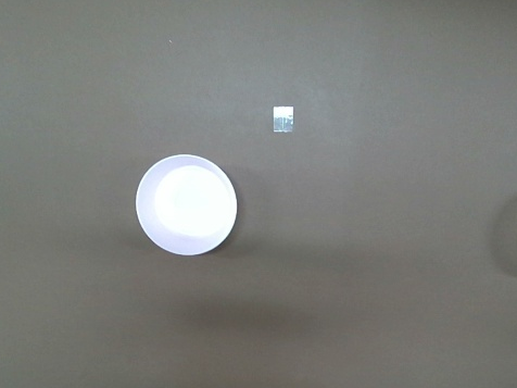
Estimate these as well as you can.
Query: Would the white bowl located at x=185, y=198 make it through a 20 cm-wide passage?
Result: yes
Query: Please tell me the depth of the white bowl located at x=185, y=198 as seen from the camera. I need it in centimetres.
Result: 53.8 cm
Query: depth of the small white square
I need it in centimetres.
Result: 51.8 cm
